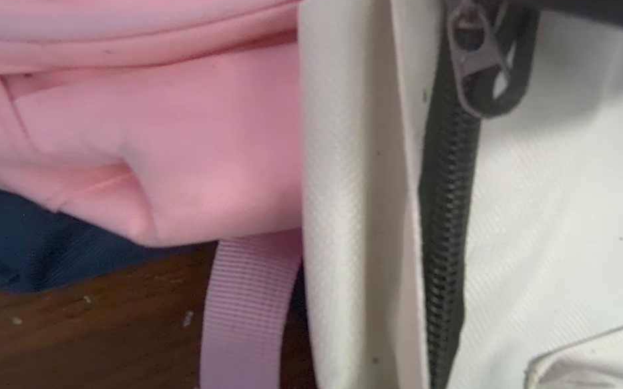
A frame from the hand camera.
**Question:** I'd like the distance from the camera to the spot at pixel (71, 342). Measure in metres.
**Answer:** 0.158 m

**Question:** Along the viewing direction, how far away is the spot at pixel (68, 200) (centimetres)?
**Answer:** 13.5 cm

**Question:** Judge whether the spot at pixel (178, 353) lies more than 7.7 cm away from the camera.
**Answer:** yes

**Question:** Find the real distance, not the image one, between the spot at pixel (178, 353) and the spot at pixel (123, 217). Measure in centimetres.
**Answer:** 5.1 cm

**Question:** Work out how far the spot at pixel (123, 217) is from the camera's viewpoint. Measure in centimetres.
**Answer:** 13.0 cm

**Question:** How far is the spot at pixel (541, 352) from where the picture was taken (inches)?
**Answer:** 4.6 in

